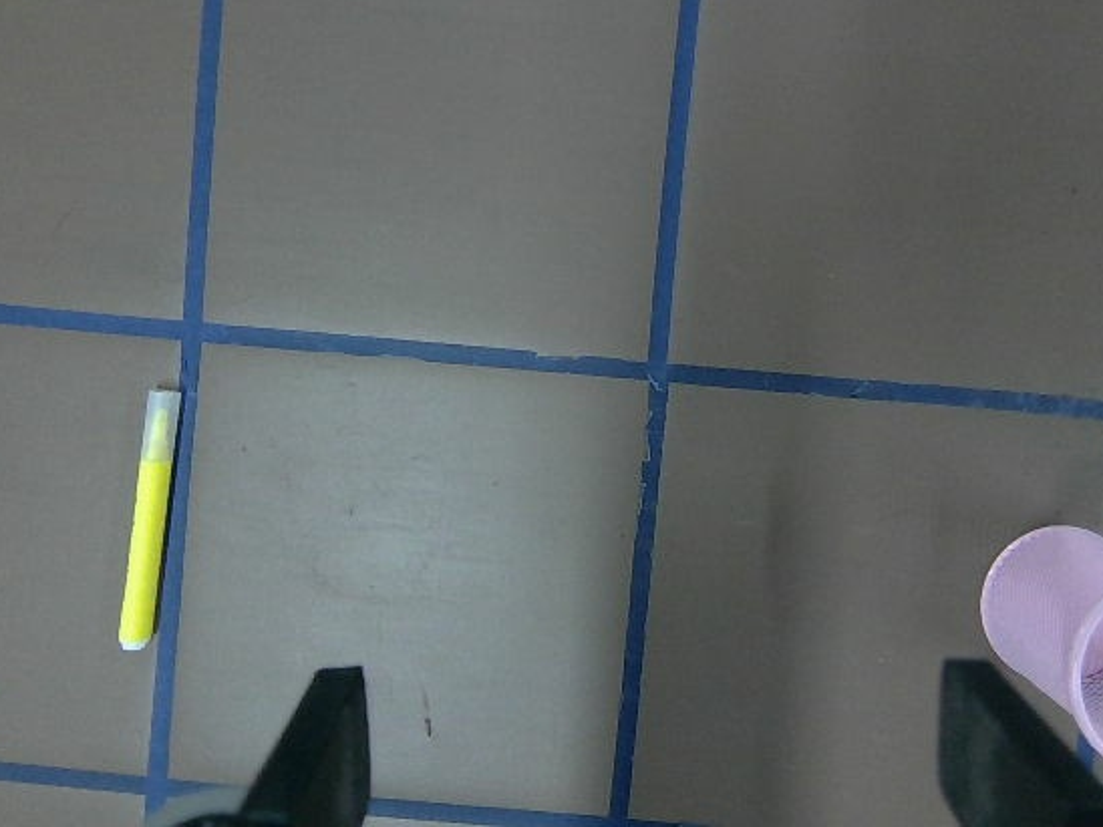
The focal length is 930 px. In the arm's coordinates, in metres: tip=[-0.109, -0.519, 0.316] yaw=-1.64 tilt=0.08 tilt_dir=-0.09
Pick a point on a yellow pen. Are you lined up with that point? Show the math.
Yellow pen: at (145, 522)
Where the gripper would land: (599, 441)
Offset right in the image ≈ -0.229 m
Offset up in the image ≈ -0.039 m
Image right, in the arm's axes = (cos(yaw), sin(yaw)) = (cos(-1.64), sin(-1.64)) = (-0.069, -0.998)
Image up, in the arm's axes = (-sin(yaw), cos(yaw)) = (0.998, -0.069)
Move = offset right * image right + offset up * image up = -0.229 * (-0.069, -0.998) + (-0.039) * (0.998, -0.069) = (-0.023, 0.231) m
Goal = tip + move = (-0.109, -0.519) + (-0.023, 0.231) = (-0.132, -0.288) m
Length of the move = sqrt((-0.023)^2 + 0.231^2) = 0.232 m
Lined up (within 0.02 m)? 0.232 >= 0.02, so no
